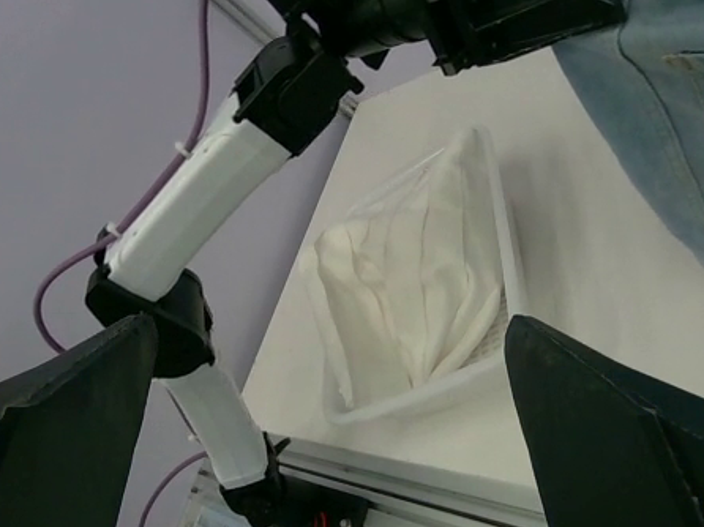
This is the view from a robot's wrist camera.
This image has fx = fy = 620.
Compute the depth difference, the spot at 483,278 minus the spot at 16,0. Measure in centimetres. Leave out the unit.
-21.6
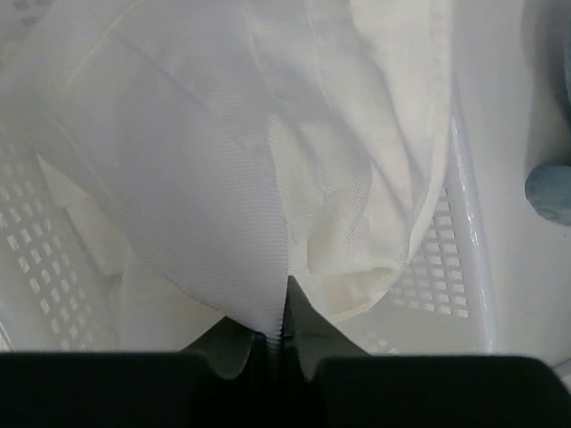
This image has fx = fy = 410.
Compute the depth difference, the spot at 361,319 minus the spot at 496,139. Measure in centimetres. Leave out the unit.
-7.0
